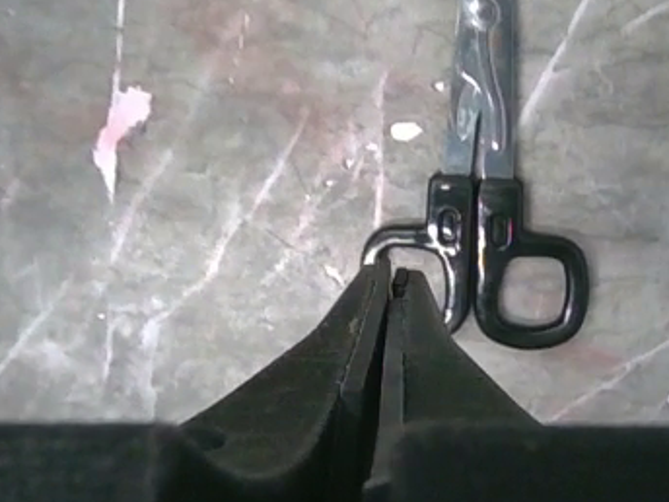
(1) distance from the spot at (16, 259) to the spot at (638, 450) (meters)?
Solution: 0.259 m
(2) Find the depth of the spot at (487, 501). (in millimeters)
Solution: 32 mm
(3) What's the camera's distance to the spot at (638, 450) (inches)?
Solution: 1.3 in
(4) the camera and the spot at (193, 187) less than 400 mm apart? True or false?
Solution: true
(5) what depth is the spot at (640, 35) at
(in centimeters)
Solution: 20.7 cm
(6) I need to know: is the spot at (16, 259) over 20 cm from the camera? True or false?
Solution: true
